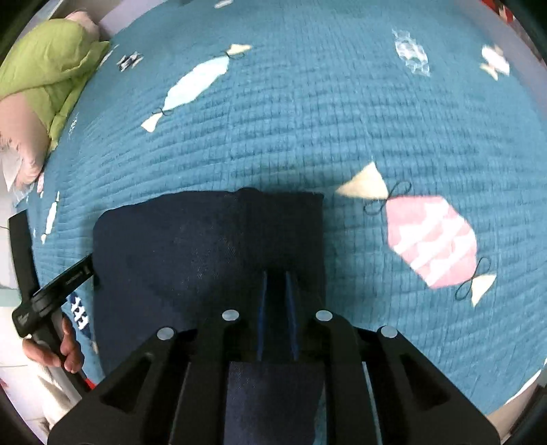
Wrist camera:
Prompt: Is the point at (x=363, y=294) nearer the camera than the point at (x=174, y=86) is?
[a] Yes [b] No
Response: a

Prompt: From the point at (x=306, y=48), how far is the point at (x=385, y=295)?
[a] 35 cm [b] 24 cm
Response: b

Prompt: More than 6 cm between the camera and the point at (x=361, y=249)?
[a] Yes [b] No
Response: a

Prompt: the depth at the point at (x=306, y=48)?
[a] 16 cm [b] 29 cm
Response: a

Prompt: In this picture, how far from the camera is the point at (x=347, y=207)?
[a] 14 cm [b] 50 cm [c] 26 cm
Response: a

